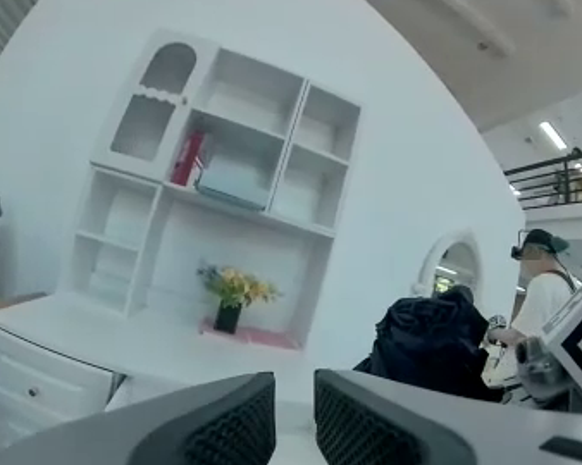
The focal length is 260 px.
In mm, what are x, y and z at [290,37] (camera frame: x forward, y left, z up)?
(1302, 1, 1115)

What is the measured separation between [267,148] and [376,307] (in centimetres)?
99.8

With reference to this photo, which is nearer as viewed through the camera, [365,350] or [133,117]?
[133,117]

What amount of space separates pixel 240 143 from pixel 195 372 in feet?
3.091

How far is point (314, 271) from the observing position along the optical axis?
1.146 m

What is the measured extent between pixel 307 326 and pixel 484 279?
4.558 feet

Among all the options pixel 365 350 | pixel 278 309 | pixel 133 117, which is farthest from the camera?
pixel 365 350

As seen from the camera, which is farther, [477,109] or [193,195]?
[477,109]

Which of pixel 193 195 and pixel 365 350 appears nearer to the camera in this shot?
pixel 193 195

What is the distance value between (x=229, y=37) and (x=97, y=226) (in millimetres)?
1156

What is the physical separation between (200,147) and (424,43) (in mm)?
5319

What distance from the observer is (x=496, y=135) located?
457.5 cm

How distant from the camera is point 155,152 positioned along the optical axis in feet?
3.100

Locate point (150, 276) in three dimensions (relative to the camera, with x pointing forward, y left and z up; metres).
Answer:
(1.034, 0.610, -0.186)

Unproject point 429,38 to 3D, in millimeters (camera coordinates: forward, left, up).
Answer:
(3933, -2559, 3633)

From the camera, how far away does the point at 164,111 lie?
3.031ft

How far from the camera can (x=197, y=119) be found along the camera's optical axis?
99.2 centimetres

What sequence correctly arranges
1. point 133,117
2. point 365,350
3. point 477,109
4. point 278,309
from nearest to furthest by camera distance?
point 133,117, point 278,309, point 365,350, point 477,109

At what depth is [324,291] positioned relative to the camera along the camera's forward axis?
1.028 meters

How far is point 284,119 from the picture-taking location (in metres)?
1.271

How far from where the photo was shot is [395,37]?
1547 mm

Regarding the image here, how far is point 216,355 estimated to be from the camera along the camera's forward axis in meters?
0.754

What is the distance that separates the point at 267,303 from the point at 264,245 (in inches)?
10.98
